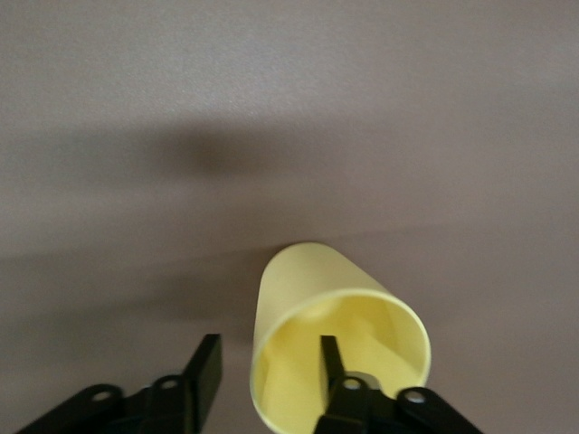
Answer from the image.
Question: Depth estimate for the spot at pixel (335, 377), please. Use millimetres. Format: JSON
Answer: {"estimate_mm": 123}

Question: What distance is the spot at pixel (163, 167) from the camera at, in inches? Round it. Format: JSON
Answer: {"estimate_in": 7}

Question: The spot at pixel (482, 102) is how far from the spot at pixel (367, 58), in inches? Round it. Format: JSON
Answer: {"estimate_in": 3}

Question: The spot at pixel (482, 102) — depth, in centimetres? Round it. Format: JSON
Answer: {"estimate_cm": 20}

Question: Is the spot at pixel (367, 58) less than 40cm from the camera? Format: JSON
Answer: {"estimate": true}

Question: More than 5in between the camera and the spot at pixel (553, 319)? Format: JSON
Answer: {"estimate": true}

